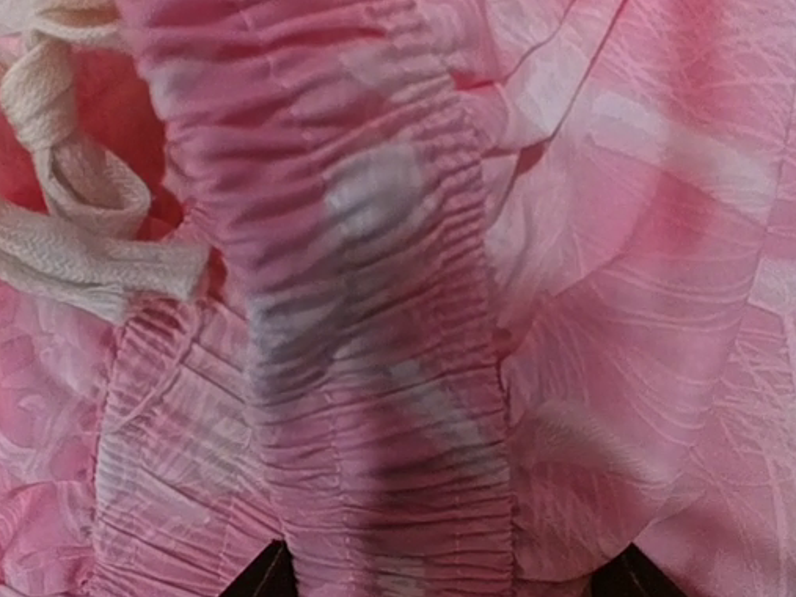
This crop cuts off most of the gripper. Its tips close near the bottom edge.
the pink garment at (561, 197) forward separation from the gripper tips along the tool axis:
21 mm
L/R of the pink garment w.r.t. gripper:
Right
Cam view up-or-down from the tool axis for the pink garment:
Up
